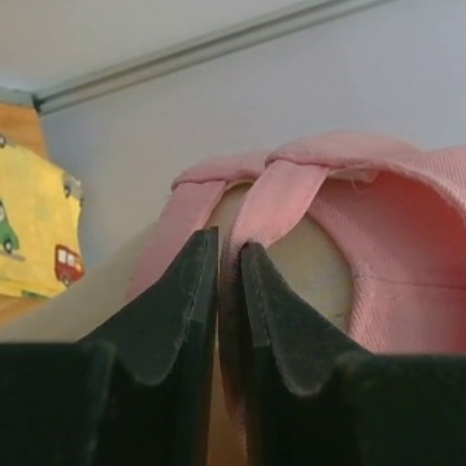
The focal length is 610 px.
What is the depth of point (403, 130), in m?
0.798
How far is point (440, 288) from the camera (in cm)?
16.3
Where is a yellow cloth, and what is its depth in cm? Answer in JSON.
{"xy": [11, 206], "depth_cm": 70.0}
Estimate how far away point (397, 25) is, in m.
0.797
